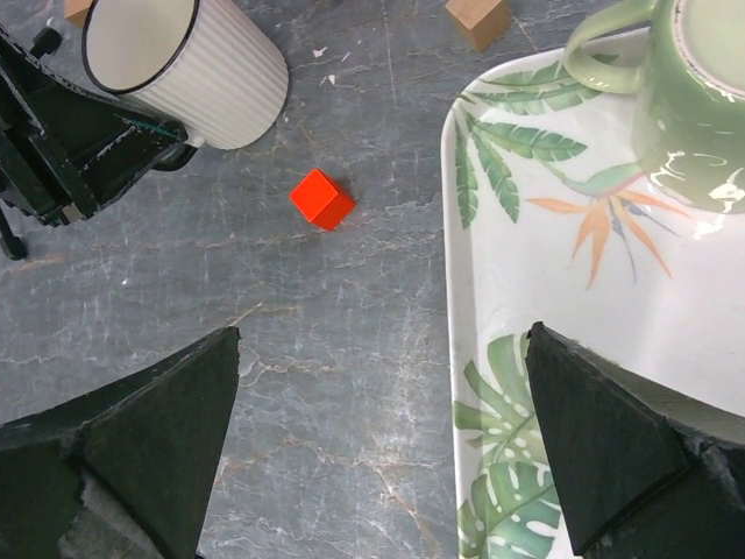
Using only one horizontal arrow key, which one, right or left, walks a crosshair from the white ribbed mug onto the handle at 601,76? right
Suppose someone at the camera is told the red block at 323,203 is leftward of the handle. Were they told the truth? yes
Taking x to grow rightward, would the offset dx = x_centre - x_object for the white ribbed mug be positive or negative? positive
